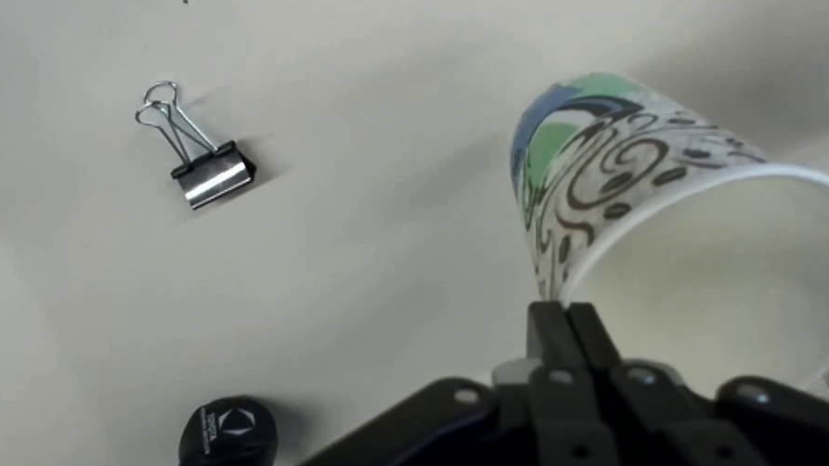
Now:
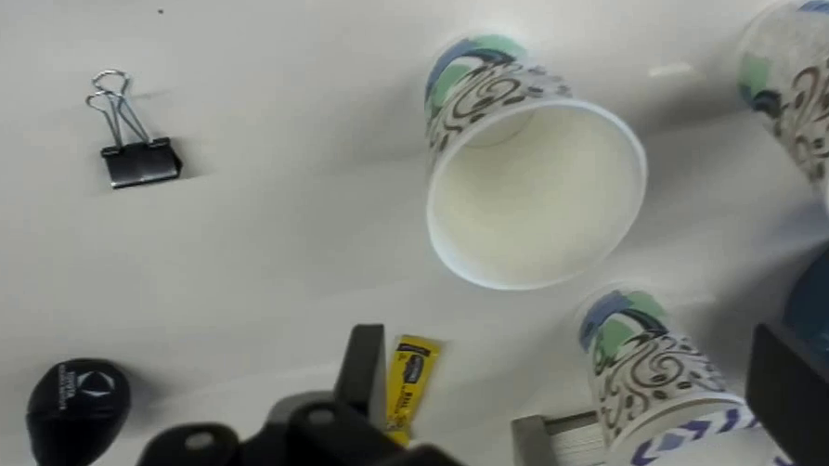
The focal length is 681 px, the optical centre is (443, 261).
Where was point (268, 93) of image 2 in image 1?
[322, 62]
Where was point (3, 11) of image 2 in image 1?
[38, 47]
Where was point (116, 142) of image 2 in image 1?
[182, 159]
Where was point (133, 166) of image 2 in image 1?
[206, 180]
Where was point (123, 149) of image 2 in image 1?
[191, 166]
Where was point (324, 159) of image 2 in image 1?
[402, 123]
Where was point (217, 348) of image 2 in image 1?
[346, 361]
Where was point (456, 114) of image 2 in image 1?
moved
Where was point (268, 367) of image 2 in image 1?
[404, 371]
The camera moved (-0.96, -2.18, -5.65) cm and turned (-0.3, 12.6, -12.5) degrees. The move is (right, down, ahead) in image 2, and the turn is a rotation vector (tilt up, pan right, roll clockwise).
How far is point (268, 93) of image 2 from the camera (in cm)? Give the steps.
Same point in image 1: (322, 62)
Lens distortion: small
Corrected for the turn = (322, 62) rotated by (0.3, -12.6, 12.5) degrees = (210, 7)
Shift in y = 7 - 93 = -86 px
Pixels from centre = 7 - 261 = -254 px
Depth = (focal length · move down - pixels from centre · move ahead) / shift = (681 · (-2.18) - (-254) · (-5.65)) / (-86) = (-1484.58 - 1435.1) / (-86) = -2919.68 / (-86) = 33.9 cm
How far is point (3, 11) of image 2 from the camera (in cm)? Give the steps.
Same point in image 1: (38, 47)
Lens distortion: small
Corrected for the turn = (38, 47) rotated by (0.3, -12.6, 12.5) degrees = (-128, -109)
Shift in x = -128 - 3 = -131 px
Pixels from centre = -128 - 443 = -571 px
Depth = (focal length · move right - pixels from centre · move ahead) / shift = (681 · (-0.96) - (-571) · (-5.65)) / (-131) = (-653.76 - 3226.15) / (-131) = -3879.91 / (-131) = 29.6 cm
